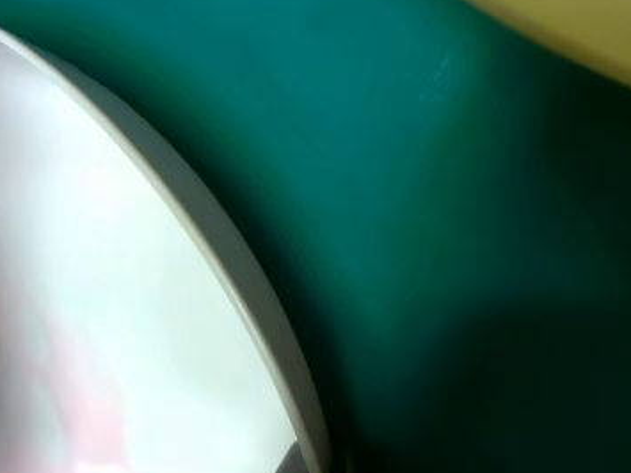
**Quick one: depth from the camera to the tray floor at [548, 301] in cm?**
About 7.9 cm.

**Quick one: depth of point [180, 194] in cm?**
About 9.4 cm.

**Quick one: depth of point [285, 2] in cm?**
About 9.1 cm.

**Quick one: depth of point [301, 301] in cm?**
About 9.6 cm.

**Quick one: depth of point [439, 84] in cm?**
About 8.1 cm.

